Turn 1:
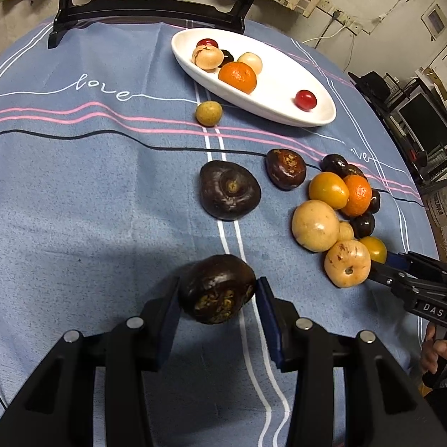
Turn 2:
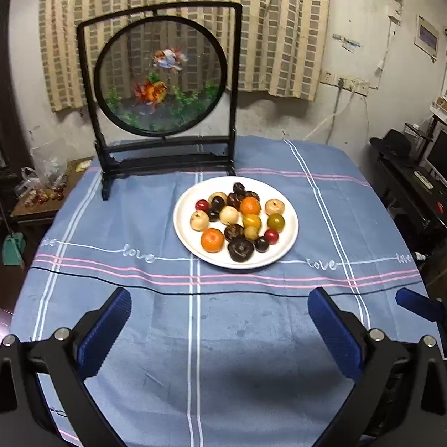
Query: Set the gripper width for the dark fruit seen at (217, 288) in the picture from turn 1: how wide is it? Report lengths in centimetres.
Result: 4.0 centimeters, roughly.
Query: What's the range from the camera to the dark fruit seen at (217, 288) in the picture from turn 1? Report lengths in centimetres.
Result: About 10.0 centimeters.
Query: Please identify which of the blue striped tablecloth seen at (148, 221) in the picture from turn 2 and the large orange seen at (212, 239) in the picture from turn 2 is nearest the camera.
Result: Pretty sure it's the large orange.
